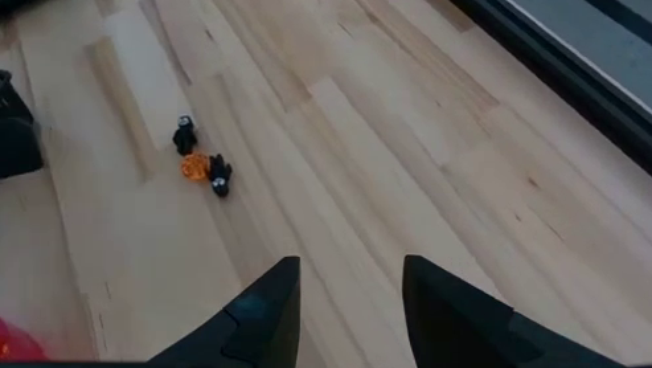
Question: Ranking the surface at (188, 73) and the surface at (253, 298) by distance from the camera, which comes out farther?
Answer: surface at (188, 73)

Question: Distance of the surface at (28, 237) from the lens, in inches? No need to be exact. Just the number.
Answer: 13

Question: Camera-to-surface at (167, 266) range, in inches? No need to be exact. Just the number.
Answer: 12

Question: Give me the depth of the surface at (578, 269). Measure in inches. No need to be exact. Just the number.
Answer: 11

